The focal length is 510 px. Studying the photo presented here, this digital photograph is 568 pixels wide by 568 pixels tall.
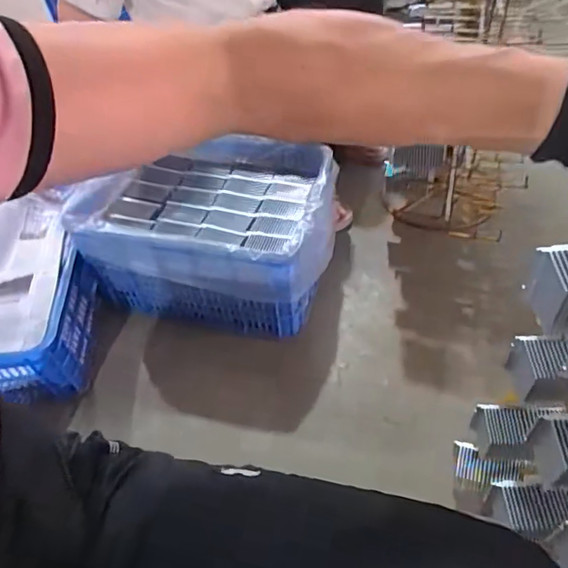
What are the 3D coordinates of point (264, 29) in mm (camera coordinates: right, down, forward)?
(-12, -159, 317)

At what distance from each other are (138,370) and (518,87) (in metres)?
0.900

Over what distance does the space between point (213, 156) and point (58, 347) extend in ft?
1.715

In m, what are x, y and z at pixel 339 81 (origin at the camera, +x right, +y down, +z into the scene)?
(0.034, -0.125, 0.312)

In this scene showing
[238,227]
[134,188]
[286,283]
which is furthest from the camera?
[134,188]

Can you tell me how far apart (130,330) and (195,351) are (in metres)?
0.153

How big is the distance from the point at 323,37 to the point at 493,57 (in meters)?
0.100

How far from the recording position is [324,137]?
345 mm

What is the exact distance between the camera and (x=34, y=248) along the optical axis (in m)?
1.233

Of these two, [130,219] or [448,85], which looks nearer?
[448,85]

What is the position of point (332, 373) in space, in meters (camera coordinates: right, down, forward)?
(0.098, 0.181, 1.019)

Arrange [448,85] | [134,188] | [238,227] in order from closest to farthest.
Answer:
[448,85] → [238,227] → [134,188]

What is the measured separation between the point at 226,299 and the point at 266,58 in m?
0.732

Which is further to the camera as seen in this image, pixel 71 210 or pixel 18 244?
pixel 18 244

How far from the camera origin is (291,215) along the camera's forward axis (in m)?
1.013

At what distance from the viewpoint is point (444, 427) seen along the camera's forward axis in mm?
892

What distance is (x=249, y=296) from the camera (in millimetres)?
983

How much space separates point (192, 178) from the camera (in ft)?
3.660

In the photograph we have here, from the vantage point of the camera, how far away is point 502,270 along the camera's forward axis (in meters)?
1.130

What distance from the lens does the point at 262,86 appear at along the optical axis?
32.1 cm

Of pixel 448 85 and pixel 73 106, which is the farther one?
pixel 448 85

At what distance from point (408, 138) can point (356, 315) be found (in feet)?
2.512

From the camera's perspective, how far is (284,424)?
3.169ft
